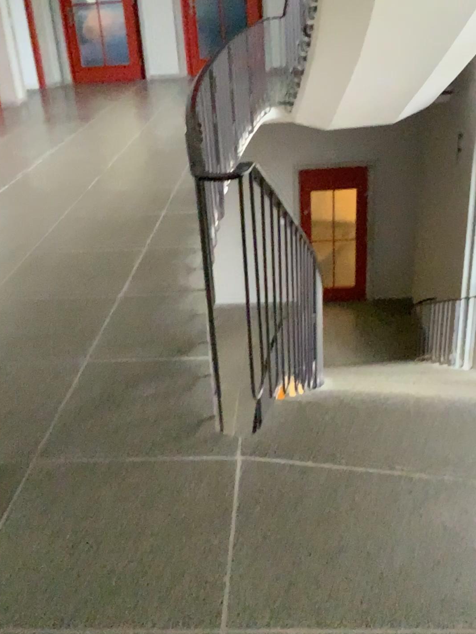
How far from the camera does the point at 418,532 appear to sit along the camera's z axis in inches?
77.0

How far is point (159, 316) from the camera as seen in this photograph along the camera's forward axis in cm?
335

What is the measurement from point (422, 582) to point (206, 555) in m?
0.57

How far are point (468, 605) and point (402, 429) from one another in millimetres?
773

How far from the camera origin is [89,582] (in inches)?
73.6

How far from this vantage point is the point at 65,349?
3.10 m

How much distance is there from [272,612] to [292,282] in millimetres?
1699

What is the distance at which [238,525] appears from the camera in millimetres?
2029

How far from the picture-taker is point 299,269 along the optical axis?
3220 mm

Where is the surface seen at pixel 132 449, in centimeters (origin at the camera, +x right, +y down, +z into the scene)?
(-36, 45, 240)

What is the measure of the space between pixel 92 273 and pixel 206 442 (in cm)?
178

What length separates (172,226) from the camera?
4514 mm

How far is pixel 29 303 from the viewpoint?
3588 mm

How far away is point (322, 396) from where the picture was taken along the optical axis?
2.77 m

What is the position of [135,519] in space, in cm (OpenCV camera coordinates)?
(-30, 59, 208)

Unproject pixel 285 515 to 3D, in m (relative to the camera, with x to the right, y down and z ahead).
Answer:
(0.14, 0.58, 2.05)
